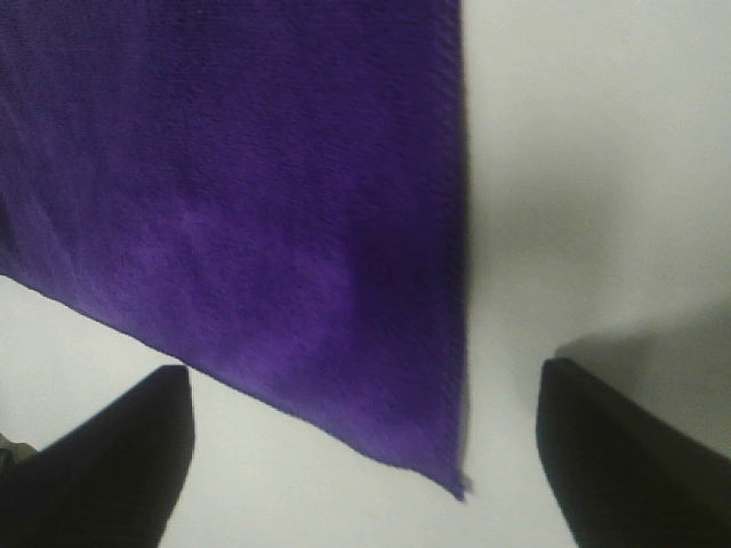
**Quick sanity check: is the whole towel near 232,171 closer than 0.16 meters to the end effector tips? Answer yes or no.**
yes

